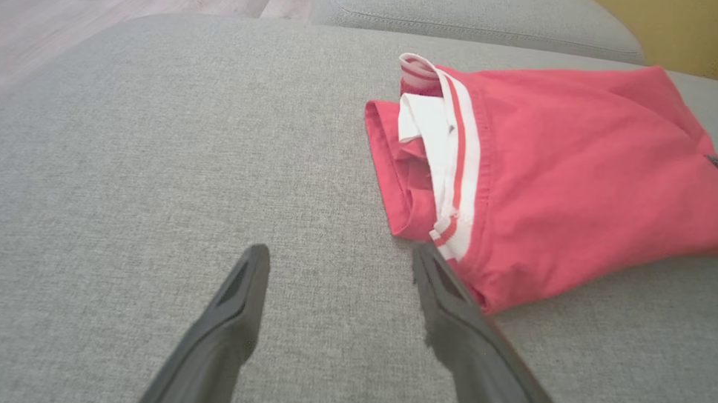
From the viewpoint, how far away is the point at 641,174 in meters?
0.186

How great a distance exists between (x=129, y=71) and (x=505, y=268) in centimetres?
30.2

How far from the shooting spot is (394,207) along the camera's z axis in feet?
0.616

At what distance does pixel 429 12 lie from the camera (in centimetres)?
57.2

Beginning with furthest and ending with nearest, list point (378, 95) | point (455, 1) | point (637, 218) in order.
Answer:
point (455, 1) → point (378, 95) → point (637, 218)

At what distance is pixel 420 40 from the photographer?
15.32 inches

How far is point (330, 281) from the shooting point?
0.162 metres

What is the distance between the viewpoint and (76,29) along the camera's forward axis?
1174 millimetres

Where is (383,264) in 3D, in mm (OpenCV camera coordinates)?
(11, 30, 171)

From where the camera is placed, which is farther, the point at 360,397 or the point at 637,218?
the point at 637,218

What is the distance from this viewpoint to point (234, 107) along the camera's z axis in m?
0.246

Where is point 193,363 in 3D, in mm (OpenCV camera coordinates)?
(-31, 31, 65)

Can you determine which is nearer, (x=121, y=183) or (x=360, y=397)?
(x=360, y=397)

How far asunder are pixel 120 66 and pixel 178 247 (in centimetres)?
20.7

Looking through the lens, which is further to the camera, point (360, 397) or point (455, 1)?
point (455, 1)

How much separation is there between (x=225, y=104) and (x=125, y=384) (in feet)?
0.600

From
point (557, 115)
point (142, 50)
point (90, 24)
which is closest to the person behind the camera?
point (557, 115)

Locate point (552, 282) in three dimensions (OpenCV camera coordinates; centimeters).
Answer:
(8.3, 3.5, 15.7)

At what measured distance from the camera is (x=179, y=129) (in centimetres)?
22.4

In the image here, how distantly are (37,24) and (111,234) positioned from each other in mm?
1533

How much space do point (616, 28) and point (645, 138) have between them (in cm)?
58.1

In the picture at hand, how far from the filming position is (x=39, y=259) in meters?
0.153

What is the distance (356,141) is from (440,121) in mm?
57
